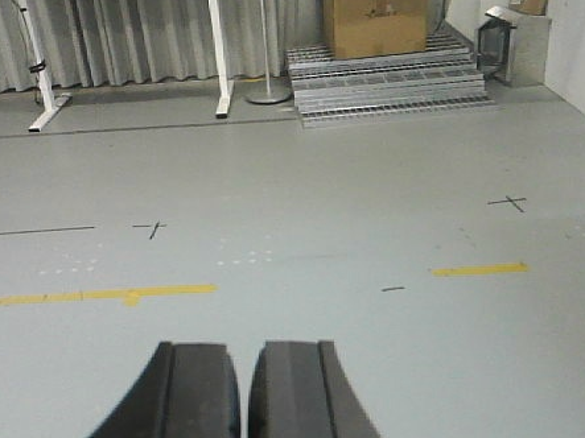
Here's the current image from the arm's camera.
i need the depth for point (x=124, y=65)

3.97 meters

Could you estimate how far point (x=310, y=70) is from the camera?

3.48 meters

What is the depth value of point (x=499, y=334)?

1.71 meters

How long would a straight line from point (x=31, y=186) to point (x=310, y=70) be?

1.57 meters

What's the camera's distance to point (x=3, y=182)?

2.81 meters

Let me know the depth of point (x=132, y=178).

2.77 meters

Please report the distance between the lens and point (x=31, y=186).

2.76 meters

How far off is point (x=377, y=198) from point (x=499, y=334)?

0.86 meters

